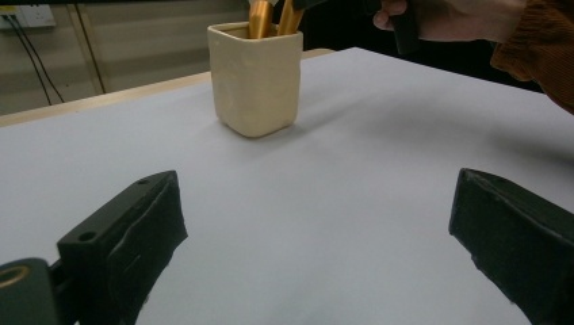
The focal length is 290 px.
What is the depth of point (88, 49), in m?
1.218
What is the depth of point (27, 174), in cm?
26.5
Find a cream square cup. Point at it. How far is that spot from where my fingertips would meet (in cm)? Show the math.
Where the fingertips would meet: pixel (312, 182), depth ~ 11.4 cm
Cream square cup: pixel (256, 64), depth ~ 28.1 cm
Forward = object depth - fingertip depth = 28.1 - 11.4 = 16.7 cm
Right of the fingertips ~ -3.9 cm
Down from the fingertips ~ -10.2 cm
Straight-line distance = sqrt(forward**2 + right**2 + down**2) = sqrt(16.7**2 + (-3.9)**2 + (-10.2)**2) = 20.0 cm
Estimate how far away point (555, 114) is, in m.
0.438
